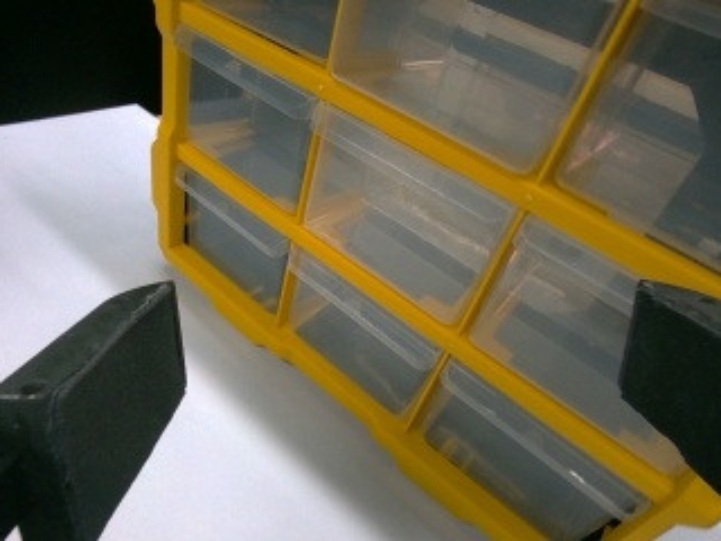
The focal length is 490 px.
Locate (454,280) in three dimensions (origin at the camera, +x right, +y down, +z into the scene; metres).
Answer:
(0.048, 0.005, 0.254)

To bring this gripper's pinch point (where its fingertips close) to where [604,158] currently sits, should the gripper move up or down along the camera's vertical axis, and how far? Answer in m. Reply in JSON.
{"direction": "up", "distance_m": 0.050}

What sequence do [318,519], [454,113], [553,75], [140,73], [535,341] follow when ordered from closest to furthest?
[553,75]
[454,113]
[535,341]
[318,519]
[140,73]

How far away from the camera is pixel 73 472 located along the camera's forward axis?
6.2 centimetres

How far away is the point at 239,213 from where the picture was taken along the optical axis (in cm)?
33.3

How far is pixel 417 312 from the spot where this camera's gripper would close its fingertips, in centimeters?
16.1

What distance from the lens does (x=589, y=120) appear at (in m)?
0.189

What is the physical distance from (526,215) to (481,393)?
10.2 cm

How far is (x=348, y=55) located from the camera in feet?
0.782

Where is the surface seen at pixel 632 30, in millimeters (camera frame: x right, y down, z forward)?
(93, -83, 168)

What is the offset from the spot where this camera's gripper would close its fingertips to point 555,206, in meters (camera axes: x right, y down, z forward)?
(0.073, -0.033, 0.091)

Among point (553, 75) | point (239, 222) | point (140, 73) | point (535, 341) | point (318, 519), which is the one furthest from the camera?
point (140, 73)

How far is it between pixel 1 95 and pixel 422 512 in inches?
58.90

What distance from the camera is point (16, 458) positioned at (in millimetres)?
59

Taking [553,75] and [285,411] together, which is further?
[285,411]

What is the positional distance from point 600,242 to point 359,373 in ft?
0.615

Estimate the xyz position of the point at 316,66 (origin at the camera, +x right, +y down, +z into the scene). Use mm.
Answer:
(-23, -108, 259)

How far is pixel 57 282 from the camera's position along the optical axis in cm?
37.9

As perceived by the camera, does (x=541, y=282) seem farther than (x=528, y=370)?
No

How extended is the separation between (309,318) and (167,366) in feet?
0.852

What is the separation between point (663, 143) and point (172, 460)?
30.0cm

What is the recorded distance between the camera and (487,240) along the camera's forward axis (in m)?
0.232

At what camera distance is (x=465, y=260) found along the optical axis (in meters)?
0.245

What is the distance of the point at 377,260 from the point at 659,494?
0.575 feet

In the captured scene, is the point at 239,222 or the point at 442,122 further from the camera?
the point at 239,222

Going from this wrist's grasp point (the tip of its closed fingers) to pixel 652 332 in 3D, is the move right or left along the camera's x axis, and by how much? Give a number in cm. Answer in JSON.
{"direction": "right", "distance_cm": 4.4}

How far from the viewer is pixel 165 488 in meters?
0.282
